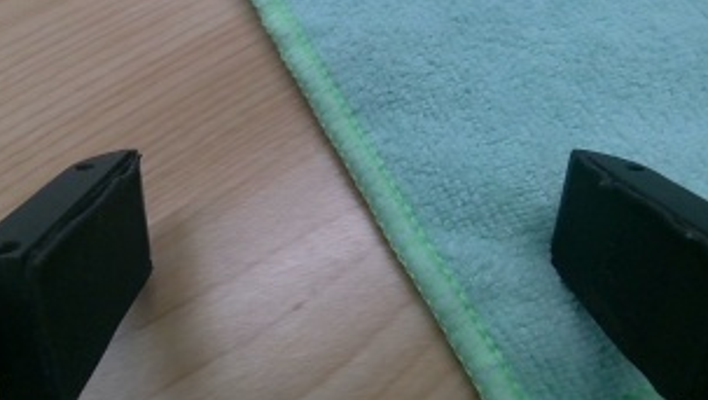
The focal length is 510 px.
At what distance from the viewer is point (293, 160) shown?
11.2 centimetres

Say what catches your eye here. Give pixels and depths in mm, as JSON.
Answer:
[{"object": "cloth", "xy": [550, 54], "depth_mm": 118}]

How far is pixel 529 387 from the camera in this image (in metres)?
0.087

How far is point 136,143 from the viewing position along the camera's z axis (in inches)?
4.43

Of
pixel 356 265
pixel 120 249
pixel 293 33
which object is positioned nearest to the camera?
pixel 120 249

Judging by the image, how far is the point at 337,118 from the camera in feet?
0.379

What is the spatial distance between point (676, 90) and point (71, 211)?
11.9 centimetres

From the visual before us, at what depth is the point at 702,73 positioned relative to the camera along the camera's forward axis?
0.114 metres

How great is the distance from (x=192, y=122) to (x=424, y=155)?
53 mm

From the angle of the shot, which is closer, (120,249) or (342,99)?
(120,249)

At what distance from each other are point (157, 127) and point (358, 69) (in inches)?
1.94

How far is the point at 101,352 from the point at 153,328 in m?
0.022

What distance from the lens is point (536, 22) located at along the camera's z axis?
0.125 metres

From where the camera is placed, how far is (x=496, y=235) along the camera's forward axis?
98 mm

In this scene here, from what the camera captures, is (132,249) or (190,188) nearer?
(132,249)

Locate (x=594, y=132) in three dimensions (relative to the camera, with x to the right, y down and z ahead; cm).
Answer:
(4.9, -1.4, 10.7)

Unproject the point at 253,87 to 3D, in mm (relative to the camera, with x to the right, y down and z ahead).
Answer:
(-24, -27, 119)

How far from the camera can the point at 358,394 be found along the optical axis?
0.095 meters
